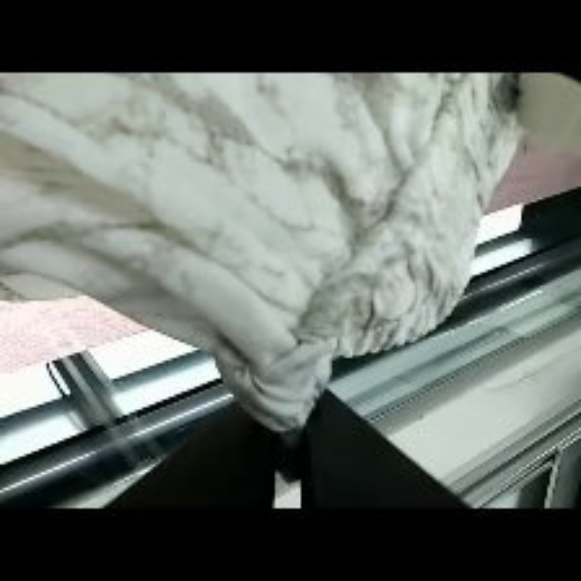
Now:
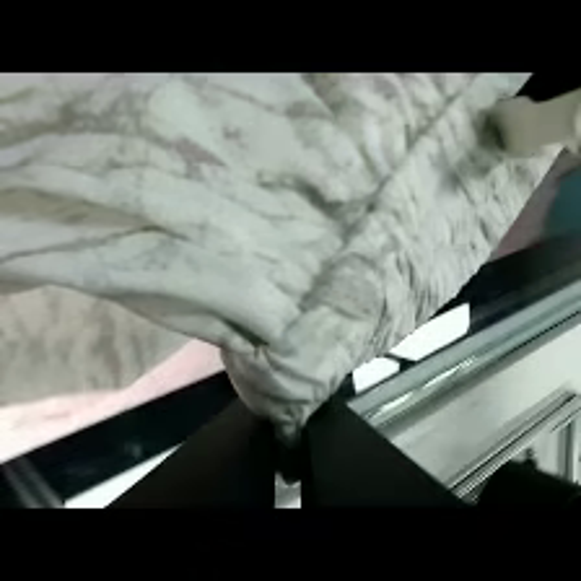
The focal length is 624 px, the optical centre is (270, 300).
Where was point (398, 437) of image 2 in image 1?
[495, 387]
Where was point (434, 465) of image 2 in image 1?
[527, 419]
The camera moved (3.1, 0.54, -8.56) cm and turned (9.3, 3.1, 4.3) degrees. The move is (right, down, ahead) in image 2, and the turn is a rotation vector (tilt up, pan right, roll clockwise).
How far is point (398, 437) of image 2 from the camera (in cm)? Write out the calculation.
In image 1: (495, 387)
Lens distortion: small
With the camera's turn undone = (495, 387) rotated by (-9.3, -3.1, -4.3) degrees = (474, 474)
Disparity in x = 474 − 398 = 76 px
Pixels from centre = 474 − 270 = 204 px
Depth = (focal length × move right − pixels from centre × move ahead) ÷ disparity = (624 × 3.1 − 204 × (-8.56)) ÷ 76 = (1934.4 − (-1746.24)) ÷ 76 = 3680.64 ÷ 76 = 48.4 cm
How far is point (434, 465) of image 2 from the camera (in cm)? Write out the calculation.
In image 1: (527, 419)
Lens distortion: small
With the camera's turn undone = (527, 419) rotated by (-9.3, -3.1, -4.3) degrees = (510, 505)
Disparity in x = 510 − 434 = 76 px
Pixels from centre = 510 − 270 = 240 px
Depth = (focal length × move right − pixels from centre × move ahead) ÷ disparity = (624 × 3.1 − 240 × (-8.56)) ÷ 76 = (1934.4 − (-2054.4)) ÷ 76 = 3988.8 ÷ 76 = 52.5 cm
